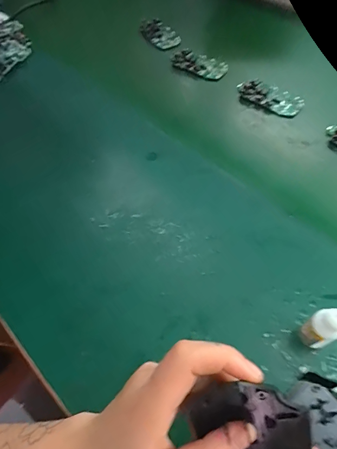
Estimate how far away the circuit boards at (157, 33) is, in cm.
58.1
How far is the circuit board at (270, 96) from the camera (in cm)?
47.7
